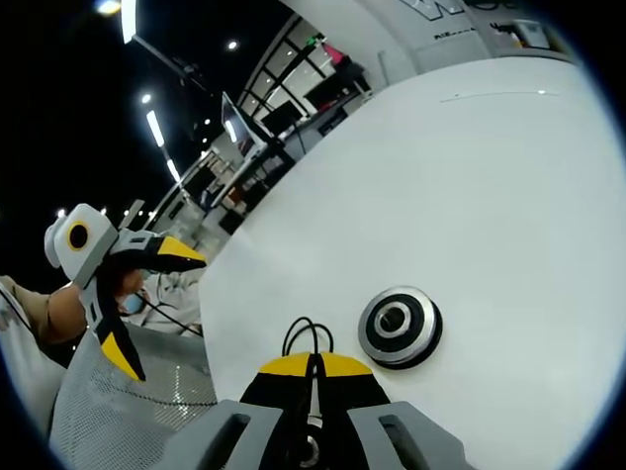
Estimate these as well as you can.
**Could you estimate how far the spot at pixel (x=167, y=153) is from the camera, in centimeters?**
That's 288.3 cm.

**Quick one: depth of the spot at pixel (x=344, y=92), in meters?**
1.903 m, roughly.

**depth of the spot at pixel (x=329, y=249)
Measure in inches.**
Looks like 8.0 in.

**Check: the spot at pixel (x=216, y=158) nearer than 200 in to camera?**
Yes.

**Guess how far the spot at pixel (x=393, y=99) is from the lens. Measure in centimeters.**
52.0 cm or so.

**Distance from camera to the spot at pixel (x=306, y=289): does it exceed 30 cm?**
No.

